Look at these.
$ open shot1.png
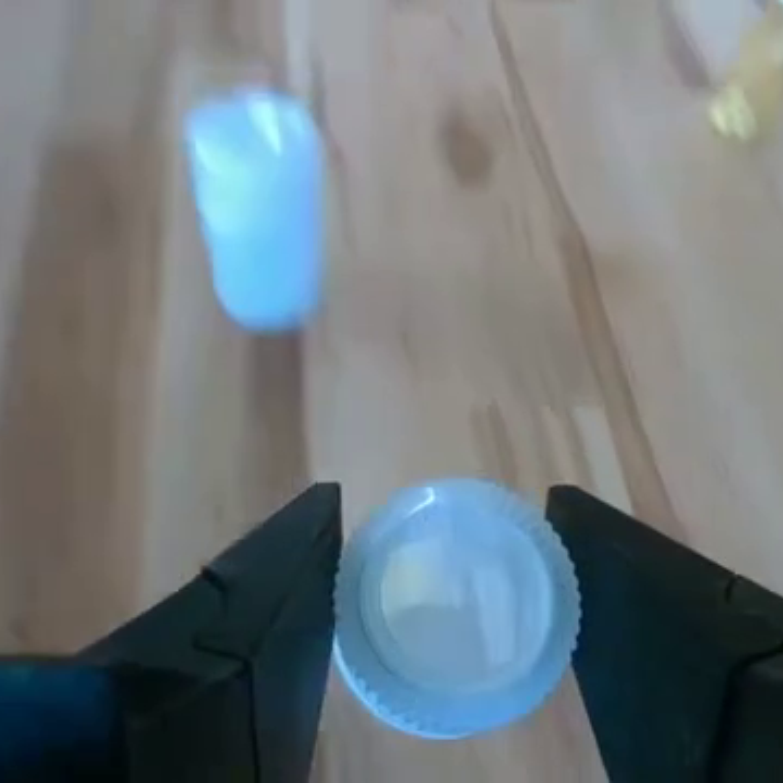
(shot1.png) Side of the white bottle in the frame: left.
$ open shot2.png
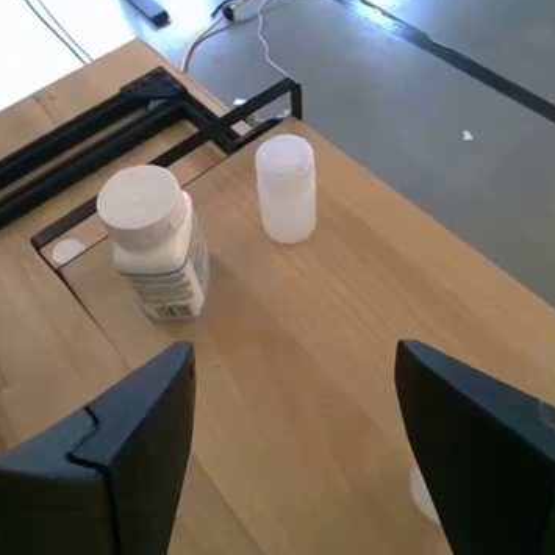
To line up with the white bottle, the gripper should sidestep left.
